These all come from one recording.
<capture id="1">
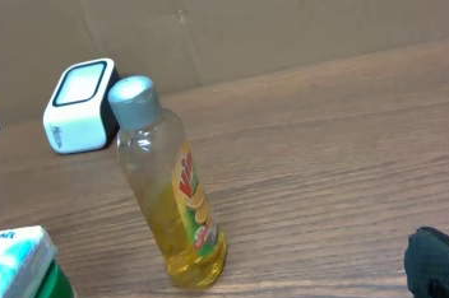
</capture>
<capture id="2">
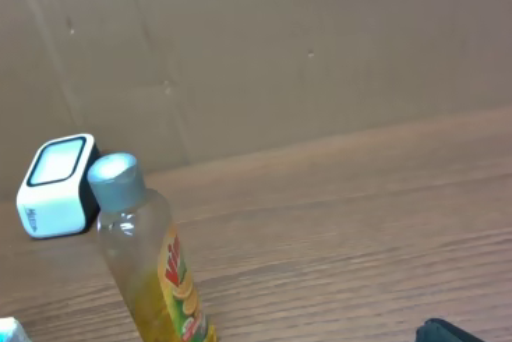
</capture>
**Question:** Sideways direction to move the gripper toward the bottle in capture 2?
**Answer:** left

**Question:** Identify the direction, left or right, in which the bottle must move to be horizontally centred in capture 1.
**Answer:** right

